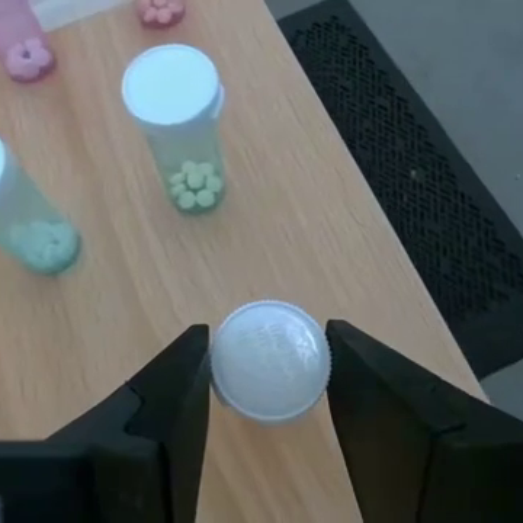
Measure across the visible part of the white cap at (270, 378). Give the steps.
Physical span ≈ 2.6 cm
Opposite edges: (270, 301), (270, 423)
Span in the image = 423 - 301 = 122 px
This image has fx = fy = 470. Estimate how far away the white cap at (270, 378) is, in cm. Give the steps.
Distance from the camera = focal length × physical span / span in the image = 470 × 2.6 / 122 = 10.0 cm
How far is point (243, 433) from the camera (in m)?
0.156
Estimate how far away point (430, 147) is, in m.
0.644
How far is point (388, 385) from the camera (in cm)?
7.3
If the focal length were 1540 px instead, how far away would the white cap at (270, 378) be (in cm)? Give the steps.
Distance from the camera = focal length × physical span / span in the image = 1540 × 2.6 / 122 = 32.8 cm
